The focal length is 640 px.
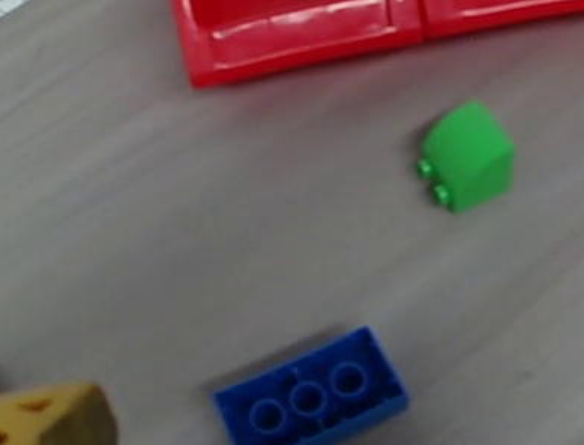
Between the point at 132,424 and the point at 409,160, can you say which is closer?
the point at 132,424

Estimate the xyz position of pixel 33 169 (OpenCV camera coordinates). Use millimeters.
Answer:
(-149, -26, 337)

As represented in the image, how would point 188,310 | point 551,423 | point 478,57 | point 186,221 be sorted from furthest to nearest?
point 478,57, point 186,221, point 188,310, point 551,423

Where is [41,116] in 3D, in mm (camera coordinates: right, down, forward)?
(-156, -59, 359)

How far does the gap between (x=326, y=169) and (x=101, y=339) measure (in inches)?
5.26

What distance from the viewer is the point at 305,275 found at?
10.65 inches

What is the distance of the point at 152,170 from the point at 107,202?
1.15 inches

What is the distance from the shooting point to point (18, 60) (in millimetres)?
397

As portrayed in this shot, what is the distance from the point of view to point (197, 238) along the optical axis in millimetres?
292

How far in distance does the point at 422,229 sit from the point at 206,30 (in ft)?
0.470

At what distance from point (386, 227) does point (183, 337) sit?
0.332 ft

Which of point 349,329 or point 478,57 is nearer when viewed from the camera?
point 349,329

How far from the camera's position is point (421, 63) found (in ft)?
1.056

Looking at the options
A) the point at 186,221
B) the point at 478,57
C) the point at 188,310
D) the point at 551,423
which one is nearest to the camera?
the point at 551,423

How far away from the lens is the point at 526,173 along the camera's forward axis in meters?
0.274

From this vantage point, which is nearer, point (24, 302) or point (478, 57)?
point (24, 302)

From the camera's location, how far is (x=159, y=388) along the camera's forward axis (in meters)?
0.255

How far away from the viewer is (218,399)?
22.6 cm

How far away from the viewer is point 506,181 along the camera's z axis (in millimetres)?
264

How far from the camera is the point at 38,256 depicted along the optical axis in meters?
0.304

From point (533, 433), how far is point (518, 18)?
0.204 metres

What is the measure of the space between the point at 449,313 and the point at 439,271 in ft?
0.065

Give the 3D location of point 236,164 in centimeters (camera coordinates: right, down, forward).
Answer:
(-2.7, -2.8, 31.1)
